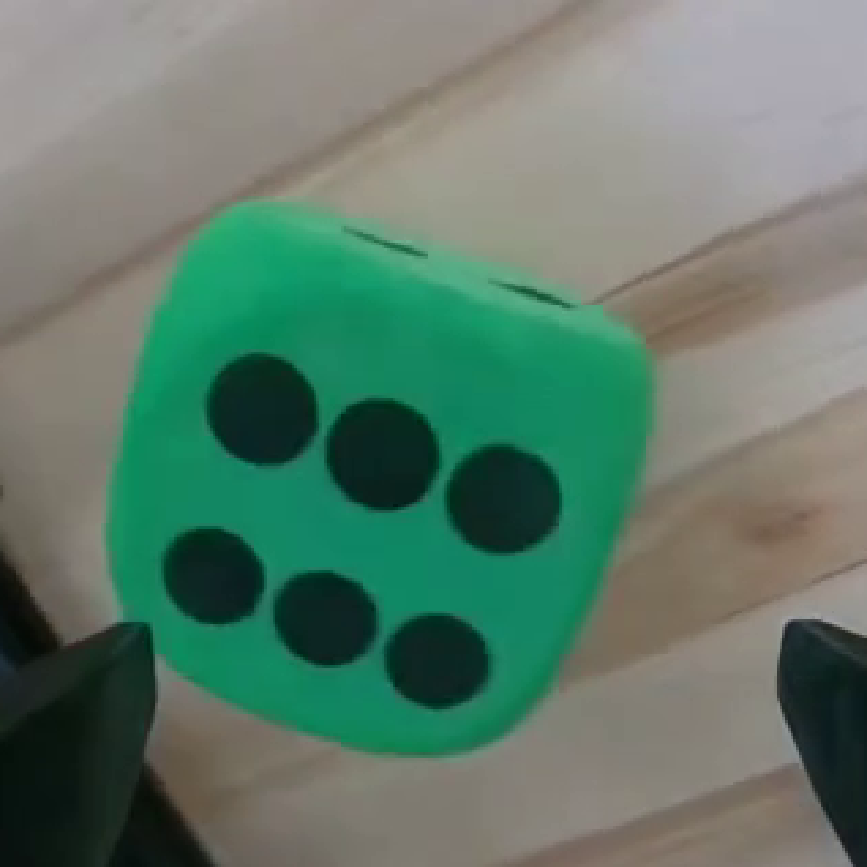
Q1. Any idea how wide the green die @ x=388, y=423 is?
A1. Something like 7.6 centimeters.

